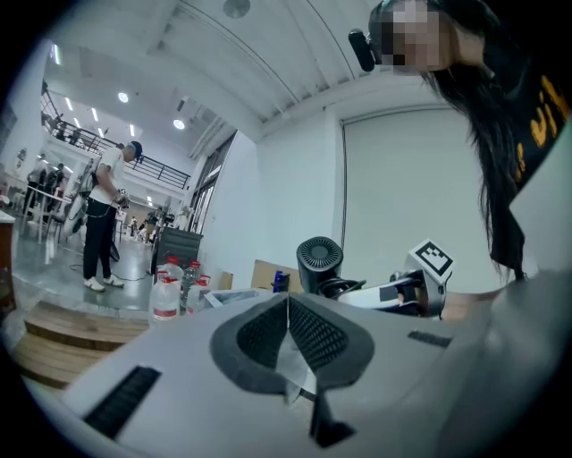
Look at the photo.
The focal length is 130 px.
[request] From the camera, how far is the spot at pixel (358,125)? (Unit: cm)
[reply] About 110.6 cm from the camera.
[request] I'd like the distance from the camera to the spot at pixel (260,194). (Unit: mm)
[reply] It's about 1458 mm away.
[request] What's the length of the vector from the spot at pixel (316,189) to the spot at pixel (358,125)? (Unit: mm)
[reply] That's roughly 919 mm.
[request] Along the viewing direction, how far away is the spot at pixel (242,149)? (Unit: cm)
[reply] It's about 220.4 cm away.
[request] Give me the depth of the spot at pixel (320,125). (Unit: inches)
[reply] The depth is 46.8 in.
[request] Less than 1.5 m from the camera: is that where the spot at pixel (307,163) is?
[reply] Yes.
